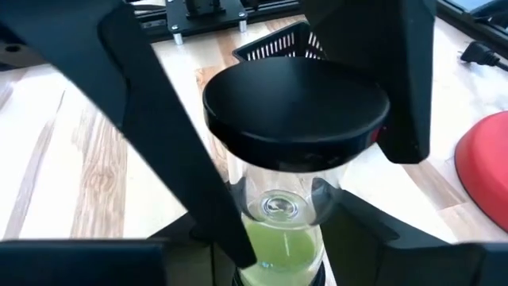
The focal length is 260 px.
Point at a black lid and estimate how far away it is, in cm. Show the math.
Pixel: (297, 110)
Endpoints: (205, 110), (382, 119)
Span in the image = sqrt((382 - 205)**2 + (119 - 110)**2) = 177 px
Physical span ~ 3.9 cm
Distance from the camera = focal length * physical span / span in the image = 260 * 3.9 / 177 = 5.7 cm
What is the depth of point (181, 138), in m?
0.05
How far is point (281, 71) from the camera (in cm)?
7.1
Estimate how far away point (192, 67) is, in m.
0.37
